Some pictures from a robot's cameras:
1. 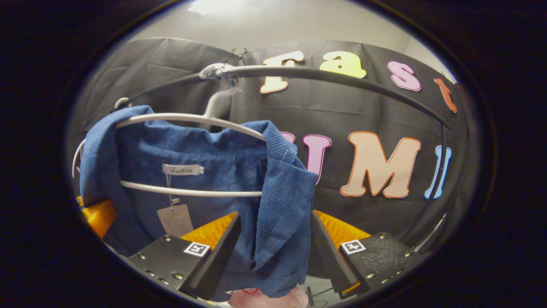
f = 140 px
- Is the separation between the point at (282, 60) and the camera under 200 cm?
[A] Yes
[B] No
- A
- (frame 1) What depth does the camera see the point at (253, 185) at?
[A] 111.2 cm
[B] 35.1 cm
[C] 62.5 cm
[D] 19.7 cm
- D
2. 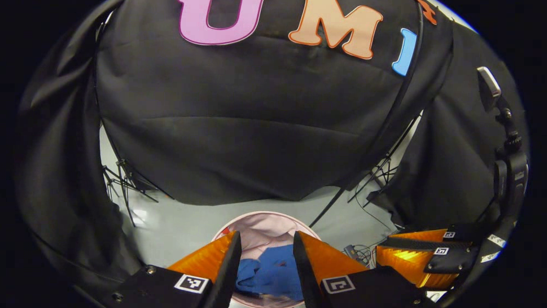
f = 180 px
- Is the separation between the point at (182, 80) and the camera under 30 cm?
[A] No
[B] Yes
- A
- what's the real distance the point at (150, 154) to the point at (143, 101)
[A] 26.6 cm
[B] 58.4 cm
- A
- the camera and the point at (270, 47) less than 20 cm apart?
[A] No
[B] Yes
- A
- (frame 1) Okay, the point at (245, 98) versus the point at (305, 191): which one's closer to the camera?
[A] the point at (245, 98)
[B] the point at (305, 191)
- B
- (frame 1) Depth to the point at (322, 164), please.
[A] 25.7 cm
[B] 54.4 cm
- B
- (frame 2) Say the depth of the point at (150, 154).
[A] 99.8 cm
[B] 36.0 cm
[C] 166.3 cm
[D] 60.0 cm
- D
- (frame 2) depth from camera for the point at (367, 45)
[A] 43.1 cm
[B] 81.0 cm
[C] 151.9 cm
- A
